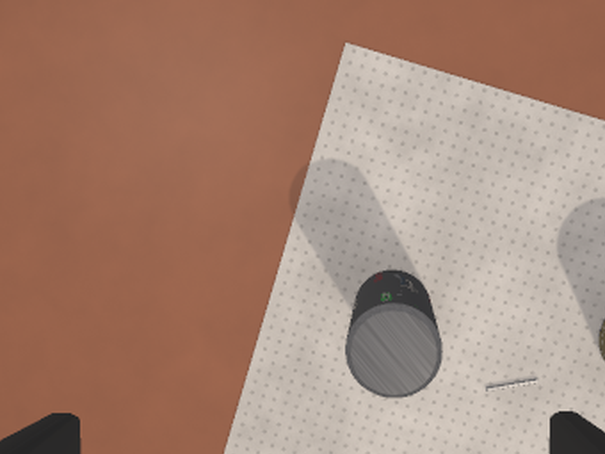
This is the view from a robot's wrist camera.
The can at pixel column 394, row 335 and the spot at pixel column 525, row 170: which is further from the camera?
[A] the spot at pixel column 525, row 170 [B] the can at pixel column 394, row 335
=> A
Need depth of the spot at pixel column 538, row 170 from the camera.
[A] 50 centimeters [B] 102 centimeters [C] 25 centimeters [D] 12 centimeters
=> A
Find the real distance, not the image one, between the spot at pixel column 472, row 155 and the can at pixel column 394, row 335.
[A] 10 centimeters [B] 18 centimeters [C] 32 centimeters [D] 6 centimeters
=> B
Depth reading at the spot at pixel column 472, row 155?
[A] 127 centimeters [B] 201 centimeters [C] 51 centimeters [D] 80 centimeters
=> C
What's the straight distance from the spot at pixel column 525, row 170 over to the spot at pixel column 369, row 194?
[A] 33 centimeters [B] 13 centimeters [C] 21 centimeters [D] 53 centimeters
=> B
Range to the spot at pixel column 552, row 228?
[A] 23 centimeters [B] 11 centimeters [C] 51 centimeters
=> C
